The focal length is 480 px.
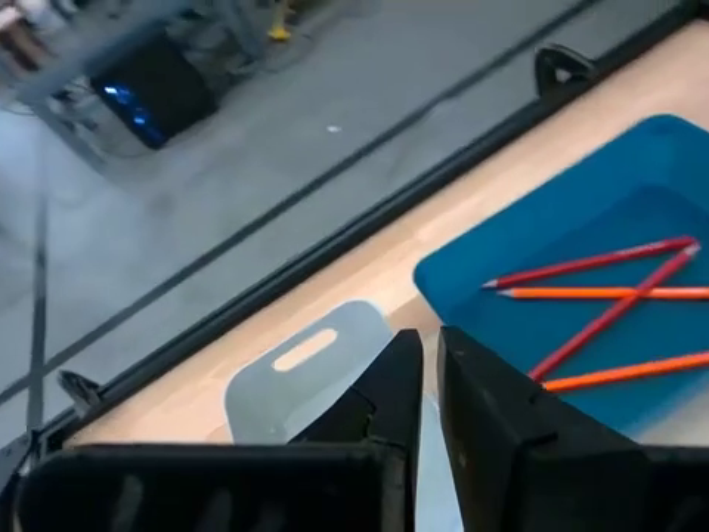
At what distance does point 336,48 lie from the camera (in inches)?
107.10

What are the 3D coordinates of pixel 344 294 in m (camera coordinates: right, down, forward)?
(-0.009, 0.029, 0.489)

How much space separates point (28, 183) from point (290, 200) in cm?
219.2

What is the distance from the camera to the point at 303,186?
206.2 cm

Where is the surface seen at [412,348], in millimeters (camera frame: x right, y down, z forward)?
(11, 16, 92)

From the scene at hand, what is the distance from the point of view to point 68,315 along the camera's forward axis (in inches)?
85.33

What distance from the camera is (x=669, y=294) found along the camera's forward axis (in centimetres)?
35.4

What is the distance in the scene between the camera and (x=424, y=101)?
2107 mm

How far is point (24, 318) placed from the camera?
2285 millimetres

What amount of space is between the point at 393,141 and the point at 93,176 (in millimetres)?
1943

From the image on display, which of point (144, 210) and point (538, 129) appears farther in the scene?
point (144, 210)

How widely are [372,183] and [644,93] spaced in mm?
1441

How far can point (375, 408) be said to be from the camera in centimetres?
6.7

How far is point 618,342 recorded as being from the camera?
1.159ft

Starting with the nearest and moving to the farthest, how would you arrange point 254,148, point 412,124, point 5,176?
point 412,124
point 254,148
point 5,176

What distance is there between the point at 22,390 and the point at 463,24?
2584 millimetres

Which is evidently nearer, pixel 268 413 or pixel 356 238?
pixel 268 413

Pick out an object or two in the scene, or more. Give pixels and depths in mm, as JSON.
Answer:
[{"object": "grey tray", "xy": [303, 368], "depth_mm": 403}]
